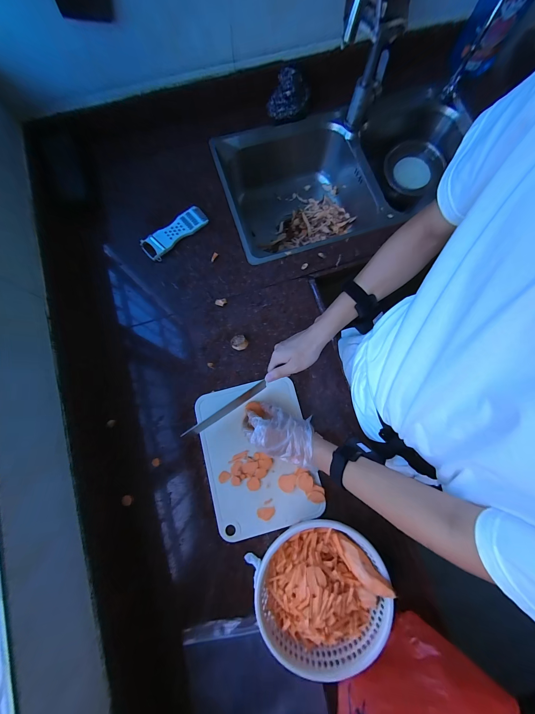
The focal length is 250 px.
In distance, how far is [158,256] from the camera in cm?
59.4

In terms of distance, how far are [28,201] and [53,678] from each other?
0.835m

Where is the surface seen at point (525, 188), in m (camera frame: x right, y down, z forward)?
(0.186, -0.122, 0.182)

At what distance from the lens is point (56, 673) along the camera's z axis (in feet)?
1.104

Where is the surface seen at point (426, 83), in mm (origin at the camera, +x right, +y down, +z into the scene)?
(436, -751, 692)

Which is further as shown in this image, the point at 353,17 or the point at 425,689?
the point at 353,17

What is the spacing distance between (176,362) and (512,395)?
1.778 feet

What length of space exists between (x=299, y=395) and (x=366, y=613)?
15.09 inches

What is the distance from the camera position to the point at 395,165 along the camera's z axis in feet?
2.510

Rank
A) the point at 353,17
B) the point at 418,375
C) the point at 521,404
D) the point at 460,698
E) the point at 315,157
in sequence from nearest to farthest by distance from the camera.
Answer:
1. the point at 521,404
2. the point at 418,375
3. the point at 460,698
4. the point at 353,17
5. the point at 315,157

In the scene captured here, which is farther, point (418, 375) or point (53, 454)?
point (53, 454)

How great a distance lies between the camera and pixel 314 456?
0.427 m

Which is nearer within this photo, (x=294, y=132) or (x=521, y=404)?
(x=521, y=404)

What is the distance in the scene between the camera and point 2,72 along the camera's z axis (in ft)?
1.661

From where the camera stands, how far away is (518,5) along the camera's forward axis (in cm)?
57.0

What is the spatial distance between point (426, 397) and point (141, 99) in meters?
0.887

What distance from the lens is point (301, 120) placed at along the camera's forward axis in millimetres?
661

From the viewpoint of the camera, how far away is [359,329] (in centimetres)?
47.5

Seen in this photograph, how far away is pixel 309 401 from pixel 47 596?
0.505m

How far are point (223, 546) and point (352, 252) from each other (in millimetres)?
705

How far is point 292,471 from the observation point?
0.515 meters

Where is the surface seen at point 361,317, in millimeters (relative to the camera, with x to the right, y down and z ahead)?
(162, -68, 434)

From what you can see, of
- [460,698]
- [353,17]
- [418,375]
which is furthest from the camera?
[353,17]
